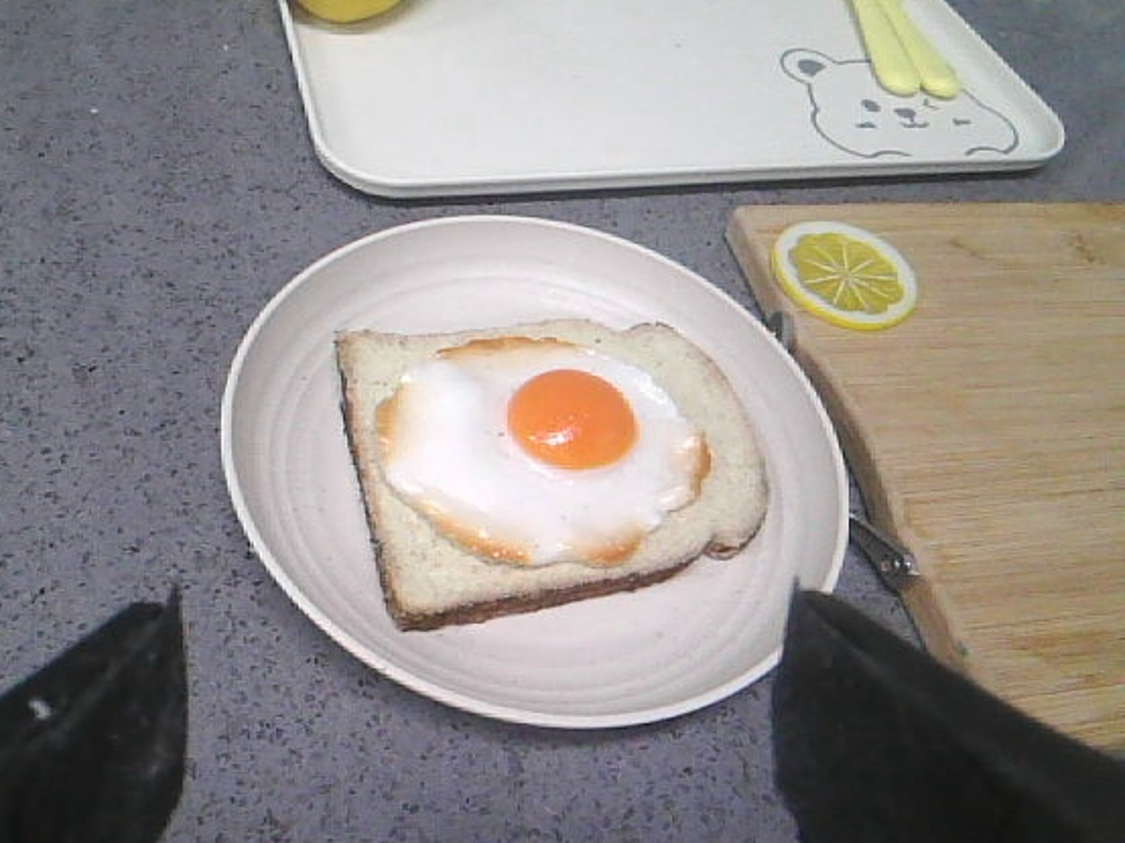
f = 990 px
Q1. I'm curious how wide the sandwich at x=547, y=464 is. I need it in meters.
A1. Probably around 0.135 m.

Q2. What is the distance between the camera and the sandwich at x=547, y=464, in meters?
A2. The depth is 0.306 m.

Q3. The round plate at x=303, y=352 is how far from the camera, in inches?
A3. About 13.3 in.

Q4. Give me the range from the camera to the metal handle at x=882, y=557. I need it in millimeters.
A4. Close to 327 mm.

